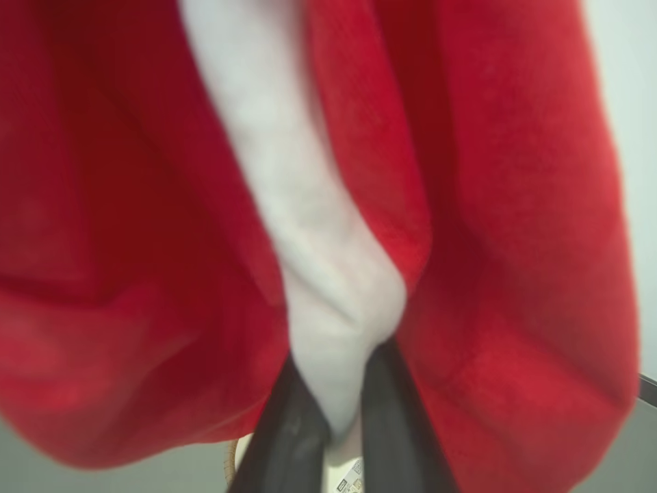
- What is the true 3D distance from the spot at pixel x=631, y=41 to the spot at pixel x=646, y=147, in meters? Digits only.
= 0.107
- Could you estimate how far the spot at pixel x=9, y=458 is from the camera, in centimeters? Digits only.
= 49.2
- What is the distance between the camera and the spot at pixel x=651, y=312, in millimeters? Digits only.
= 388
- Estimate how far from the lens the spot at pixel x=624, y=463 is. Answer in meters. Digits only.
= 0.384
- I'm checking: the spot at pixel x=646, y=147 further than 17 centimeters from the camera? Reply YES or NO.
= YES.
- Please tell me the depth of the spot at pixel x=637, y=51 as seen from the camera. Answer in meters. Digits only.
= 0.299
